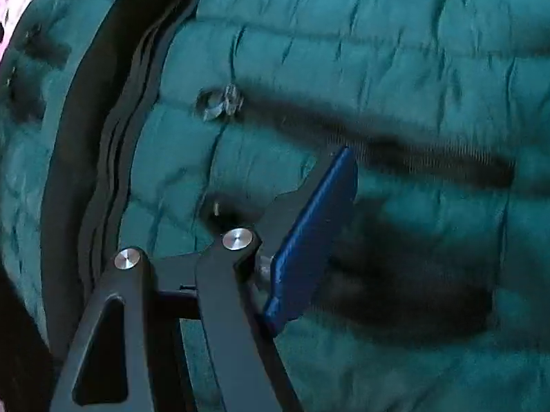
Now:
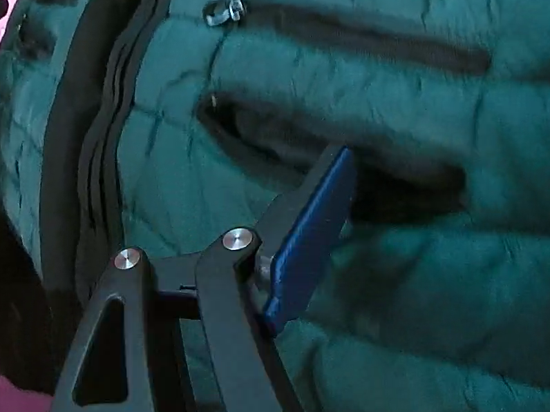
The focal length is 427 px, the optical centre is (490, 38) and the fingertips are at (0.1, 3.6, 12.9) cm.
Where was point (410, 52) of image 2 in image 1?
[426, 165]
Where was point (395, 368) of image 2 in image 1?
out of view
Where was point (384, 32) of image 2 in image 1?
[395, 140]
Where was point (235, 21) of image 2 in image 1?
[231, 115]
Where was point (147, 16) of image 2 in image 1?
[138, 94]
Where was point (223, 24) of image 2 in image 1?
[219, 117]
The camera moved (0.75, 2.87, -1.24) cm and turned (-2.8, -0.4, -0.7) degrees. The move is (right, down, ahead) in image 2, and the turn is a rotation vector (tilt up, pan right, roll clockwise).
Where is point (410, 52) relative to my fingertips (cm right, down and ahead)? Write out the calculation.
Same point in image 1: (426, 165)
Lens distortion: small
Without the rotation = (426, 165) rotated by (2.8, 0.4, 0.7) degrees = (428, 142)
Disparity in y = 142 - 52 = 90 px
Pixels from centre = 142 - 38 = 104 px
Depth = (focal length * move down - pixels from centre * move ahead) / disparity = (427 * 2.87 - 104 * (-1.24)) / 90 = (1225.49 - (-128.96)) / 90 = 1354.45 / 90 = 15.0 cm
Right of the camera = (x - centre x) * depth / focal length = (410 - 490) * 15.0 / 427 = -2.8 cm
Down from the camera = (y - centre y) * depth / focal length = (52 - 38) * 15.0 / 427 = 0.5 cm
From the fingertips = (right, down, depth) - fingertips = (-2.8, 0.5, 15.0) - (0.1, 3.6, 12.9) = (-2.9, -3.1, 2.1) cm
If I closed now, would that point be between the fingertips? no
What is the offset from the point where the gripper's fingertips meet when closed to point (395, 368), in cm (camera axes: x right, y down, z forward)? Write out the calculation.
Same point in image 1: out of view, so can't triangulate
Estimated depth: about 9.6 cm
Right of the camera: about -2.8 cm
Down from the camera: about 9.7 cm
From the fingertips = (right, down, depth) - fingertips = (-2.8, 9.7, 9.6) - (0.1, 3.6, 12.9) = (-2.9, 6.1, -3.3) cm
If I closed now, would that point be between the fingertips? no
